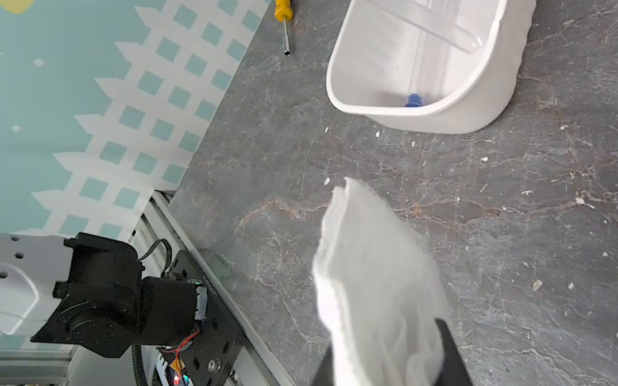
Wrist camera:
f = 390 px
Q1. How far is it from point (408, 58) over to point (479, 132)?
A: 36.7 centimetres B: 21.0 centimetres C: 12.0 centimetres D: 6.9 centimetres
A1. C

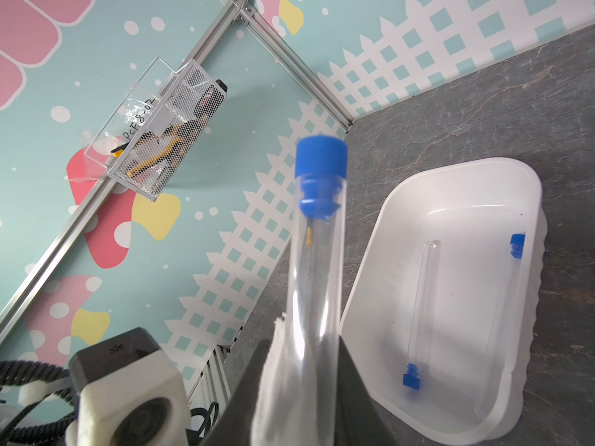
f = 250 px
Q2. How far is it from point (231, 322) over to point (121, 62)?
A: 187.9 centimetres B: 320.9 centimetres C: 64.4 centimetres D: 110.0 centimetres
A2. C

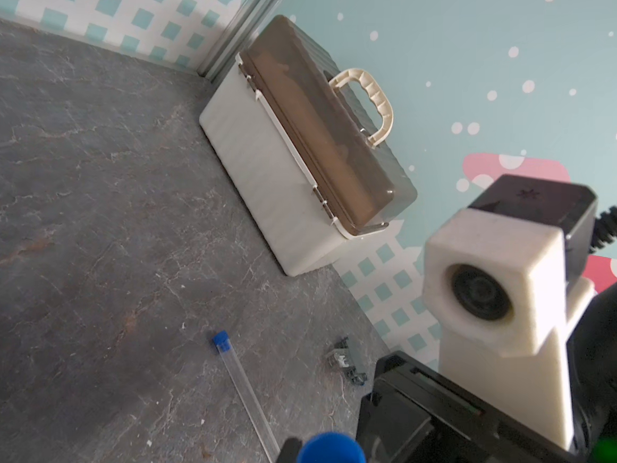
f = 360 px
Q3. How far is it from point (16, 390) over to point (504, 423)?
A: 61.3 centimetres B: 122.3 centimetres C: 244.0 centimetres D: 30.7 centimetres
A3. D

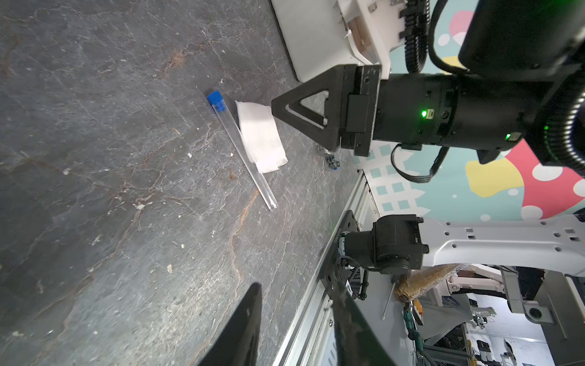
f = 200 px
Q4. How far is it from point (69, 190) over to point (136, 42)?
A: 13.8 centimetres B: 5.6 centimetres C: 8.8 centimetres
A4. A

